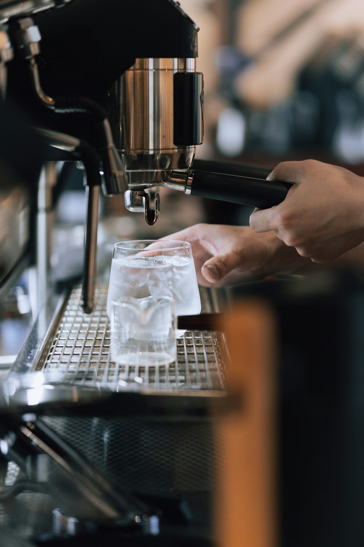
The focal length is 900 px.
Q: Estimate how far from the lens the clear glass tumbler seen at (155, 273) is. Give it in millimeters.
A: 844 millimeters
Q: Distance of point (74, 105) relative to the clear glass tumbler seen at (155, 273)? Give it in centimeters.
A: 17.3 centimeters
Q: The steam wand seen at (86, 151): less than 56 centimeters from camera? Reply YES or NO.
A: NO
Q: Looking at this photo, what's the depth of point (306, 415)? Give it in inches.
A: 27.1 inches
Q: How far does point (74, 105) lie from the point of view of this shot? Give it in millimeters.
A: 779 millimeters
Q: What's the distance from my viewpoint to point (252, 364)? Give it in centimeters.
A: 66.8 centimeters
